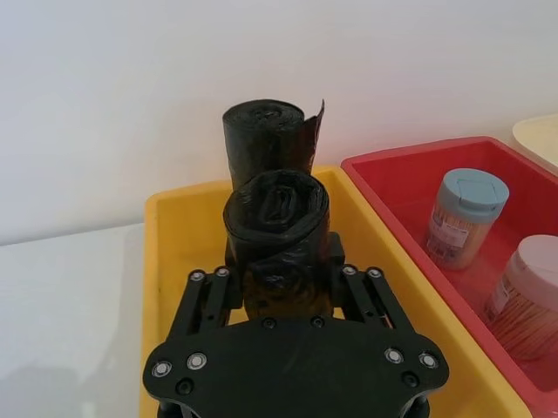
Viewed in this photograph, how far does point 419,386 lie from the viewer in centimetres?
9.5

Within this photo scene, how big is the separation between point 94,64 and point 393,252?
10.90 inches

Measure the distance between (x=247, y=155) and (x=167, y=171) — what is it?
7.12 inches

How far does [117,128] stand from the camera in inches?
12.34

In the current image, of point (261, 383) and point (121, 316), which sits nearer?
point (261, 383)

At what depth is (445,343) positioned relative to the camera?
19.7 cm

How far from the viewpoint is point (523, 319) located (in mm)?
228

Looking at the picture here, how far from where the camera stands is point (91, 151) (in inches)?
12.65

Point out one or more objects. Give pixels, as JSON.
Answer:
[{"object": "garbage bag", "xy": [277, 223]}]

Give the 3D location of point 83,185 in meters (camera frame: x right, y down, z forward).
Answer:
(-0.195, -0.025, 0.341)

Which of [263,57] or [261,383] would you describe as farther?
[263,57]

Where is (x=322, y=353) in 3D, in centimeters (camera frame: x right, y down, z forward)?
(1.3, 4.4, 10.4)

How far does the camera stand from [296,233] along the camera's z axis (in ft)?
0.45

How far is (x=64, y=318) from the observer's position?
11.30 inches

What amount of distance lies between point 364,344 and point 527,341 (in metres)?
0.20

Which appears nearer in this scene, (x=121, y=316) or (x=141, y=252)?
(x=121, y=316)

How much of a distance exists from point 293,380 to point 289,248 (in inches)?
2.13

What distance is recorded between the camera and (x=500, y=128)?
43.5 cm
